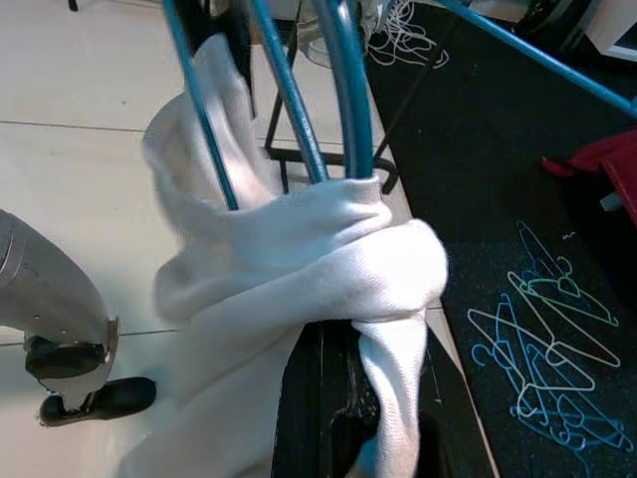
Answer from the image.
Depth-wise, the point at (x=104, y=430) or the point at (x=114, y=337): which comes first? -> point at (x=114, y=337)
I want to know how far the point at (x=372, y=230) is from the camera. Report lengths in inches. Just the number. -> 3.0
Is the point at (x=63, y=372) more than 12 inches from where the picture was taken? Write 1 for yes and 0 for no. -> 1
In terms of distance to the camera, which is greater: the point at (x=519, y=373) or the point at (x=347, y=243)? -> point at (x=519, y=373)
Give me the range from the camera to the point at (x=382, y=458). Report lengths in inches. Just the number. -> 2.5
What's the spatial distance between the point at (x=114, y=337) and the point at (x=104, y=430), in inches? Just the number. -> 12.5
